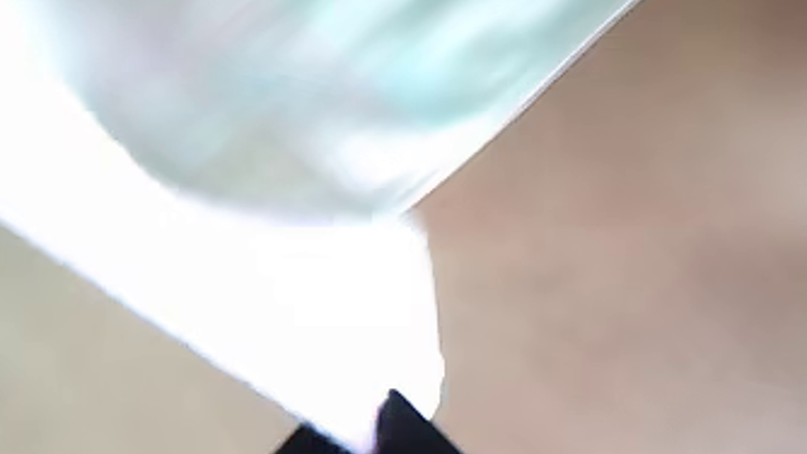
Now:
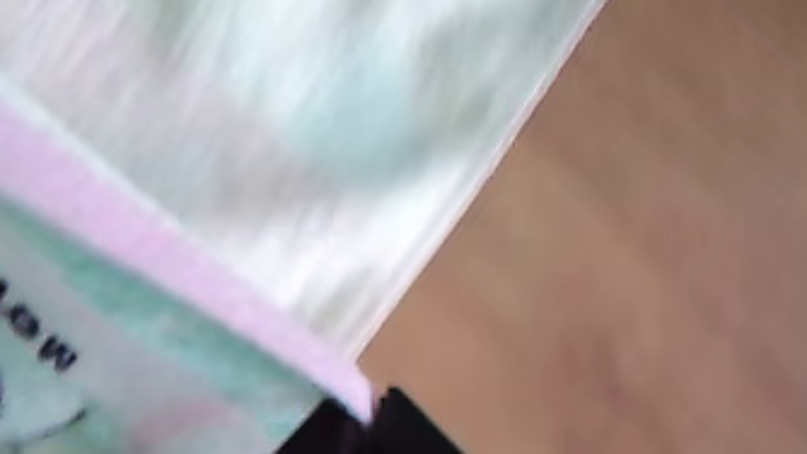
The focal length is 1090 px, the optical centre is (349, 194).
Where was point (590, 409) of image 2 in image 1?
out of view
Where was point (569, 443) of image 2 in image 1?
out of view
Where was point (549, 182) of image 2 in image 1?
out of view
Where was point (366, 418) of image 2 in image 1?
on the gripper
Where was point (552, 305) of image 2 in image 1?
out of view
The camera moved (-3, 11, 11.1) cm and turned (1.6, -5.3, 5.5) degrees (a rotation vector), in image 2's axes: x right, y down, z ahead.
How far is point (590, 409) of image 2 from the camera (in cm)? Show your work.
Match in image 1: out of view, so can't triangulate
Depth ≈ 23.7 cm
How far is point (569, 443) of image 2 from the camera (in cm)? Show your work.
Match in image 1: out of view, so can't triangulate
Depth ≈ 23.6 cm
